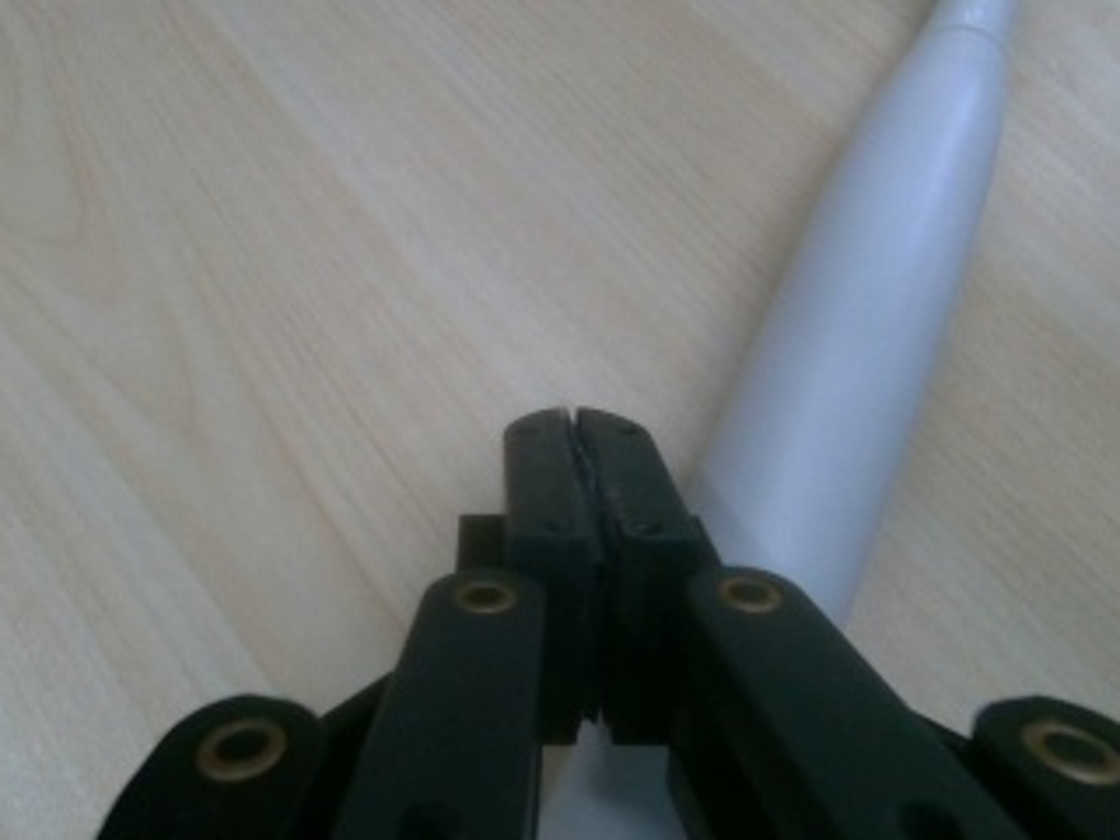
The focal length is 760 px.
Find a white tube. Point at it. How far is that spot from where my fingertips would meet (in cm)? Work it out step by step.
Where the fingertips would meet: at (559, 464), depth ~ 11.2 cm
White tube: at (796, 474), depth ~ 9.0 cm
Ahead = object depth - fingertip depth = 9.0 - 11.2 = -2.2 cm
Right of the fingertips ~ 2.6 cm
Down from the fingertips ~ 0.0 cm
Total distance = sqrt(ahead**2 + right**2 + down**2) = sqrt((-2.2)**2 + 2.6**2 + 0.0**2) = 3.4 cm
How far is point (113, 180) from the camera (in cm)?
14.2
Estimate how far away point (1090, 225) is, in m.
0.137
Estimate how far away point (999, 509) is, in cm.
11.9
